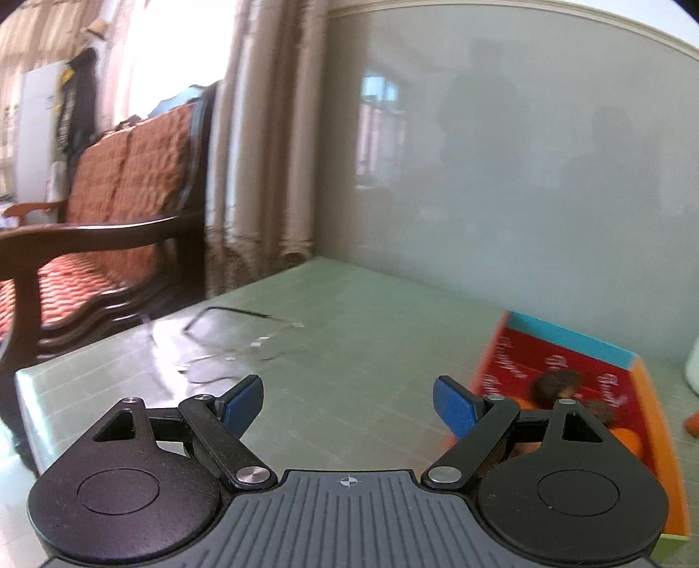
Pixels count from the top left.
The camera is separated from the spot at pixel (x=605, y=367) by 26.4 centimeters.
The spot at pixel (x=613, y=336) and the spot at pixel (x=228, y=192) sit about 71.0 centimeters from each other.
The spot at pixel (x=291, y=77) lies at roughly 50.3 centimeters from the camera.
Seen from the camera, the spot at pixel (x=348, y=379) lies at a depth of 28.1 centimeters.
